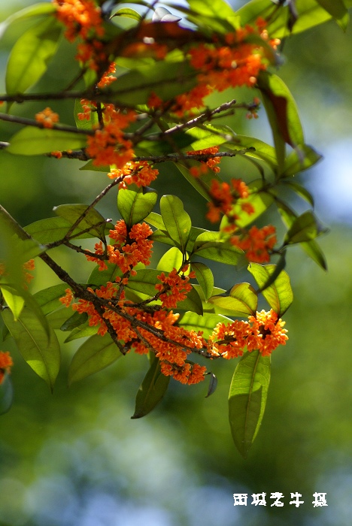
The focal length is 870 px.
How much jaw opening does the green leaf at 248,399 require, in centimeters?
Roughly 2.7 cm.
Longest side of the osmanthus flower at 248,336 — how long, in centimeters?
Roughly 5.3 cm.
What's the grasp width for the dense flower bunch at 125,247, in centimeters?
Roughly 3.5 cm.
